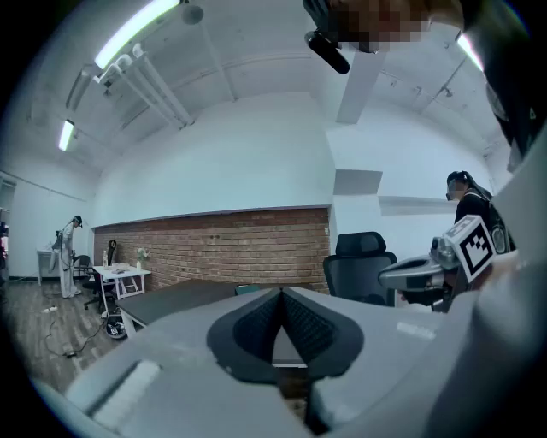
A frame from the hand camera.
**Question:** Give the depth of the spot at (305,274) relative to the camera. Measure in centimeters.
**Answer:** 105.4

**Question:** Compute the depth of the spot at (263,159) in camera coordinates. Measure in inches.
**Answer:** 45.0

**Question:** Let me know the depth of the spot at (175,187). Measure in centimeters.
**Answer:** 122.2

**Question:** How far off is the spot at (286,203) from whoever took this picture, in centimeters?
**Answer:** 104.4

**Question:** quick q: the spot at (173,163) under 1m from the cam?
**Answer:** nope

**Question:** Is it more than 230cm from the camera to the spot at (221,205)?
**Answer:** nope

